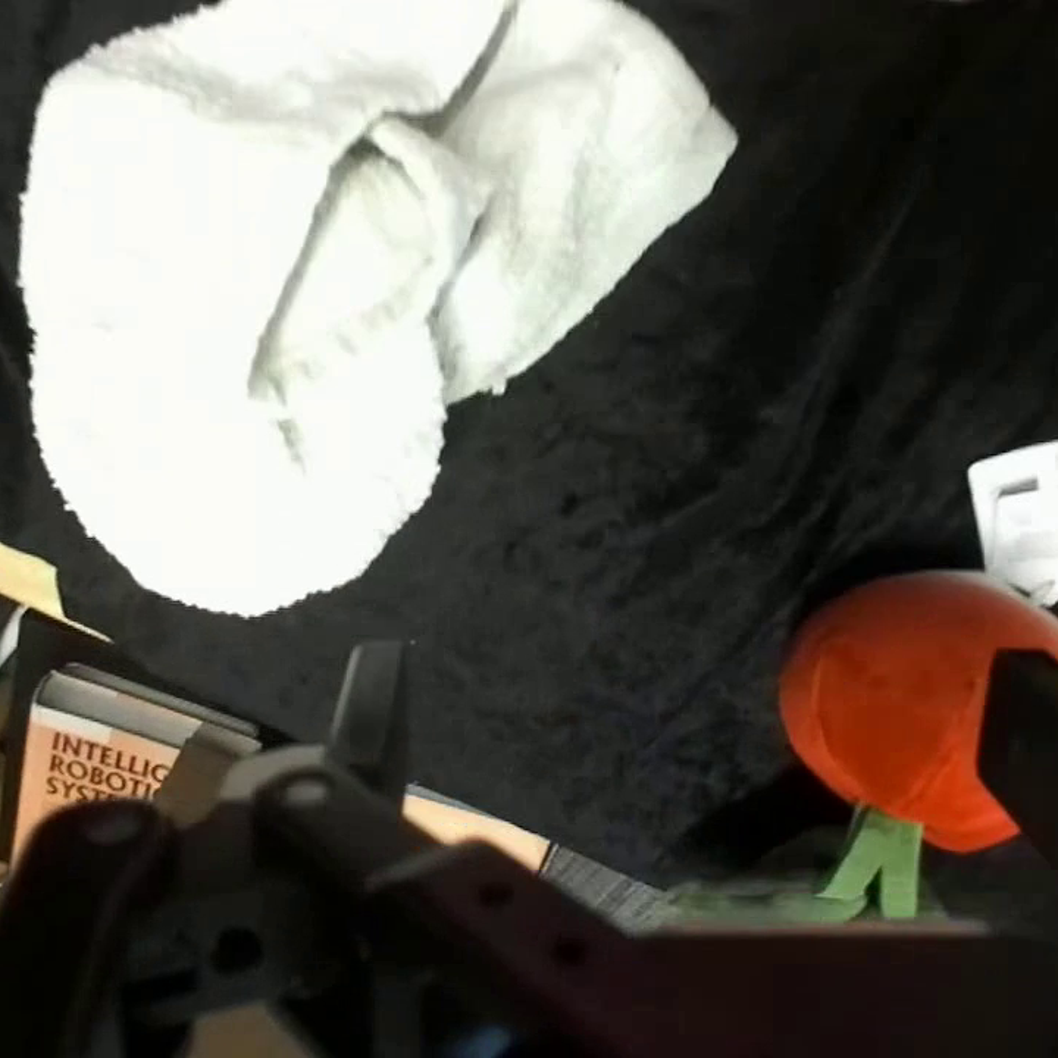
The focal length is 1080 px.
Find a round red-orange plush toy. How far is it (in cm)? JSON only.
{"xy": [892, 651], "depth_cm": 28.3}
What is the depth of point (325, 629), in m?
0.365
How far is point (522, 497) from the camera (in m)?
0.330
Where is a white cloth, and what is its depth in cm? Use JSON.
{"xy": [356, 185], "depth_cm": 22.4}
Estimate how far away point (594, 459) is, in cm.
32.0
